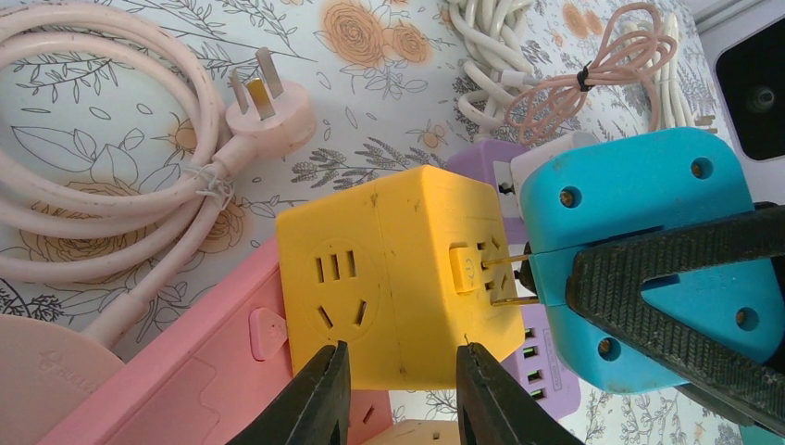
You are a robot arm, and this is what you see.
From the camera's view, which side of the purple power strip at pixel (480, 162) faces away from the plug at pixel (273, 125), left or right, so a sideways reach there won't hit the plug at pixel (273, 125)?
Right
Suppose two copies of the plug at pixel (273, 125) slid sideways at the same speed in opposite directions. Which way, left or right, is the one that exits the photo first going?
Left
